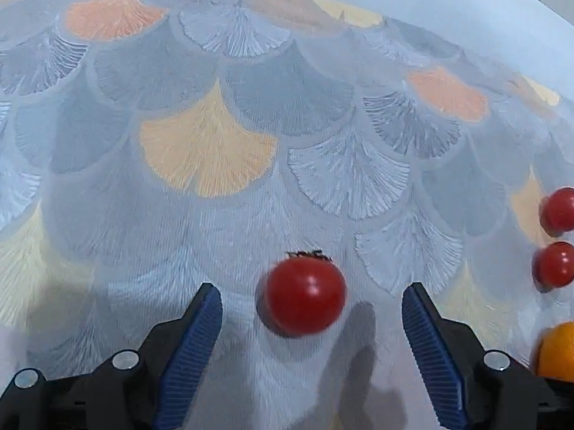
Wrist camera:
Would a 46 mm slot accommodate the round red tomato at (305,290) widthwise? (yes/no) yes
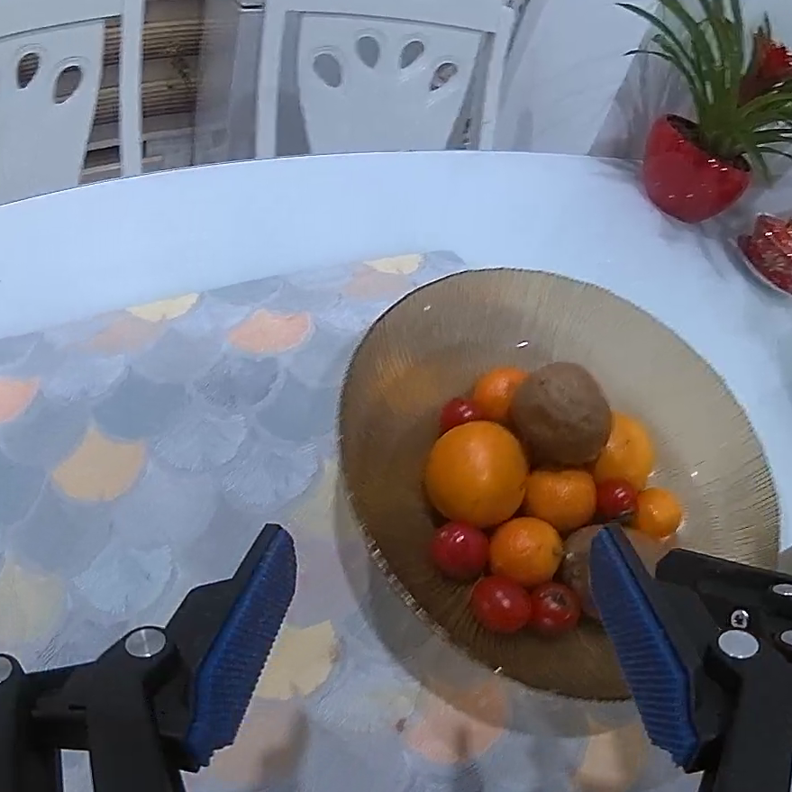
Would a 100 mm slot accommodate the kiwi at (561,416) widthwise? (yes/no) yes
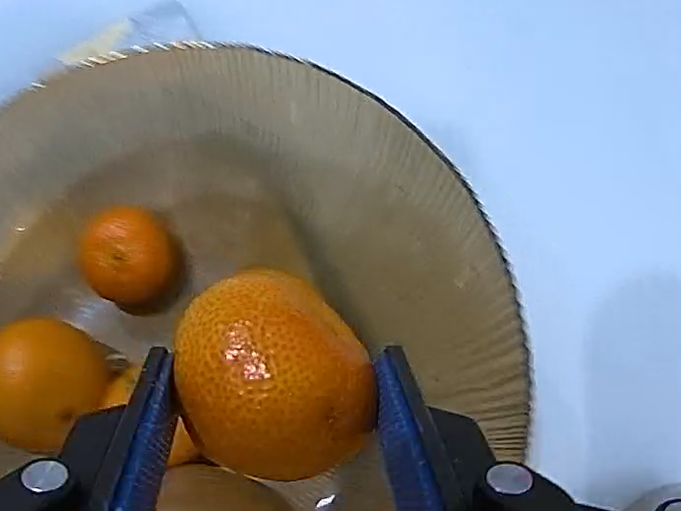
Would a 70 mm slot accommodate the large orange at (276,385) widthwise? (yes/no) yes
